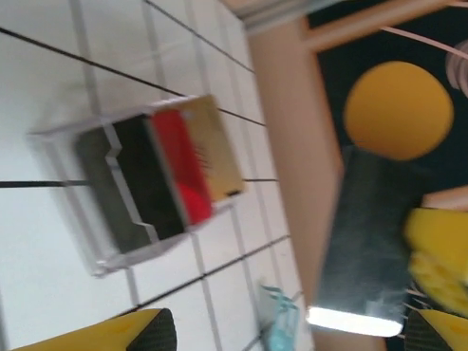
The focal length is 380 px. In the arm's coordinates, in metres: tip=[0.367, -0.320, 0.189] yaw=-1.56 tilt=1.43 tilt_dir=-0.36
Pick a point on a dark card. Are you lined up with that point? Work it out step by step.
Dark card: at (362, 235)
Spot straight below the gripper: left of the picture
Gap right in the picture ≈ 0.064 m
Gap up in the picture ≈ 0.064 m
Picture right, in the arm's axes = (cos(yaw), sin(yaw)) = (cos(-1.56), sin(-1.56)) = (0.011, -1.000)
Picture up, in the arm's axes = (-sin(yaw), cos(yaw)) = (1.000, 0.011)
Move = gap right · picture right + gap up · picture up = 0.064 · (0.011, -1.000) + 0.064 · (1.000, 0.011) = (0.065, -0.063) m
New position = tip + move = (0.367, -0.320) + (0.065, -0.063) = (0.432, -0.383) m
Length of the move = √(0.065² + (-0.063)²) = 0.091 m
Lined up (within 0.02 m)? 0.091 ≥ 0.02, so no
